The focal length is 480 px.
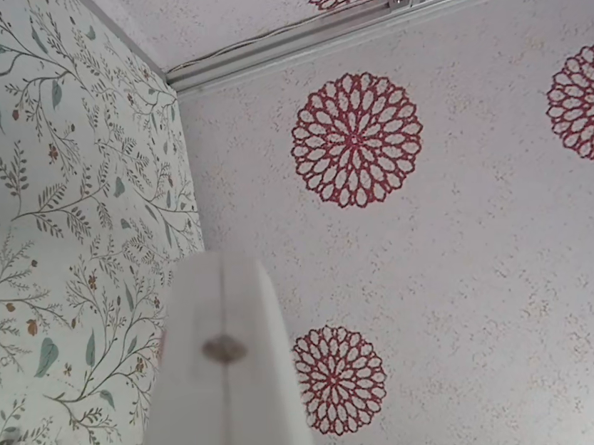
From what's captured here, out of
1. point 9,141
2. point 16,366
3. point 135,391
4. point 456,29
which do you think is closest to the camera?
point 16,366

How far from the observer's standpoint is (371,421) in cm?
79.3

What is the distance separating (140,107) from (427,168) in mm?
459

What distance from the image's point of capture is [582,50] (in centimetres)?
80.0

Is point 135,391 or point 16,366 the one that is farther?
point 135,391

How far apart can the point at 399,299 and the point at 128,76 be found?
0.521 meters

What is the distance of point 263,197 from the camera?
33.26 inches

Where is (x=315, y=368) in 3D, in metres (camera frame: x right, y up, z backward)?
(0.024, -0.235, -0.811)

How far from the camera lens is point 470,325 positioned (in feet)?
2.592

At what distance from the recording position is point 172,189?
689 millimetres

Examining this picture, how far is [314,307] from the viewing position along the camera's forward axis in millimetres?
820

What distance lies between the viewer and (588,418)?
29.93 inches

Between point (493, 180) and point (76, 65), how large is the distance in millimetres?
624

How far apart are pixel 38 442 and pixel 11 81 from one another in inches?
10.41

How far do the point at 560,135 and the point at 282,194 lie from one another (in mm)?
427

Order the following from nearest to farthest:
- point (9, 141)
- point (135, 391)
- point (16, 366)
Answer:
point (16, 366) → point (9, 141) → point (135, 391)

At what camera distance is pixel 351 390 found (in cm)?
80.1

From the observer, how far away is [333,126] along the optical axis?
0.840 m

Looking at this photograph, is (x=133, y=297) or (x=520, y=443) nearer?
(x=133, y=297)

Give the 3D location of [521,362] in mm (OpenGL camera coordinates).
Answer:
(335, -205, -777)

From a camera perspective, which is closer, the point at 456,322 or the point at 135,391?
the point at 135,391

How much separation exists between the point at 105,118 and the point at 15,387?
0.312 metres

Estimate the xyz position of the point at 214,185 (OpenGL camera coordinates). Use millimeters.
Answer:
(-155, 60, -856)
